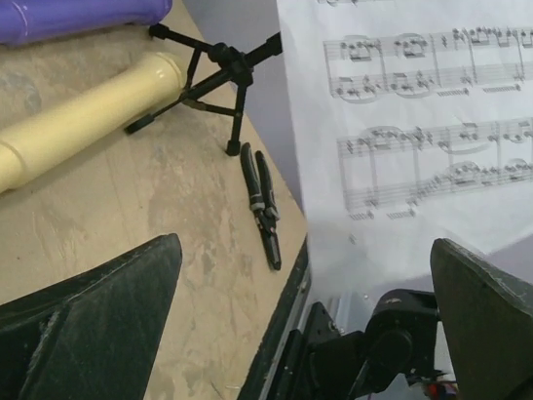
Q: With only leftward moves allowed in the camera's view, which of the purple microphone @ column 28, row 17 or the printed sheet music page should be moved to close the gap between them?
A: The printed sheet music page.
Q: First claim: the printed sheet music page is nearer the camera than the purple microphone @ column 28, row 17. Second claim: the purple microphone @ column 28, row 17 is nearer the camera than the printed sheet music page. Which is false, the second claim or the first claim?
A: The second claim.
Q: Treating the image as a 2D array with row 0 at the bottom, is the purple microphone @ column 28, row 17 in a lower-numbered row than the cream microphone @ column 31, row 146?
A: No.
Q: Suppose the printed sheet music page and the purple microphone @ column 28, row 17 traded spots. Would the printed sheet music page then be farther from the camera than the purple microphone @ column 28, row 17?
A: Yes.
Q: If you pan a magnifier downward starting at the photo's top edge, which of the printed sheet music page or the cream microphone @ column 31, row 146 does it pass over first?
A: The printed sheet music page.
Q: If a conveyor moved the cream microphone @ column 31, row 146 sideways until it reached the gripper, would it carry the cream microphone @ column 31, row 146 left or right in the camera image?
A: Right.
